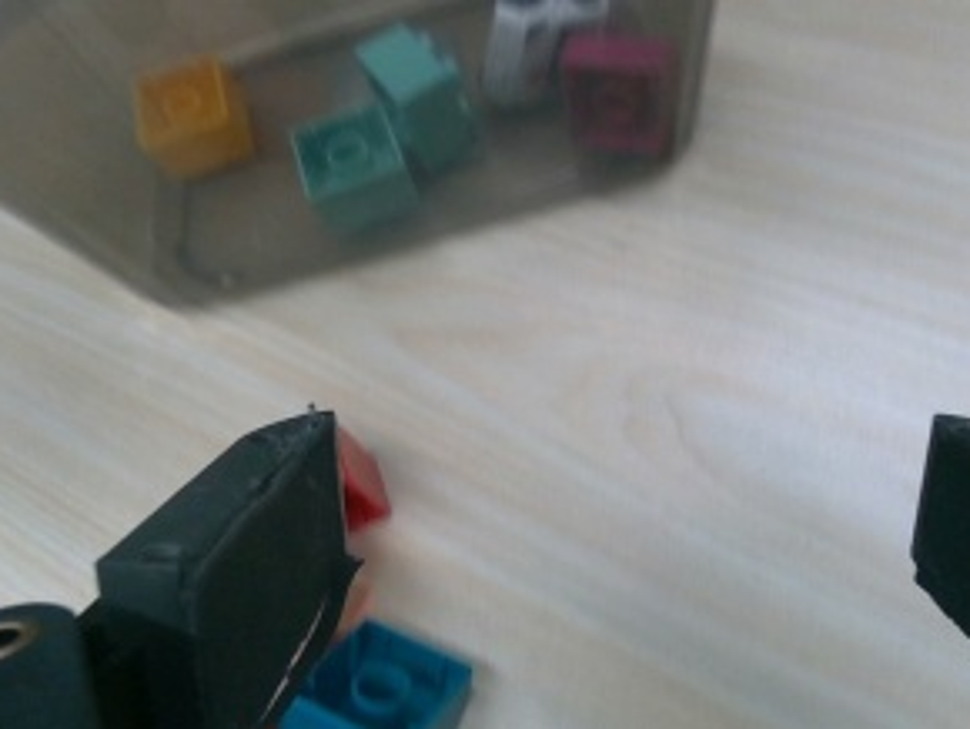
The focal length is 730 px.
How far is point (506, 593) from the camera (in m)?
0.19
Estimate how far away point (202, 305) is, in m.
0.24
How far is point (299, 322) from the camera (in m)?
0.24
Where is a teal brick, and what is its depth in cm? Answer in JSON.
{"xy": [356, 178], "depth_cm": 20.5}
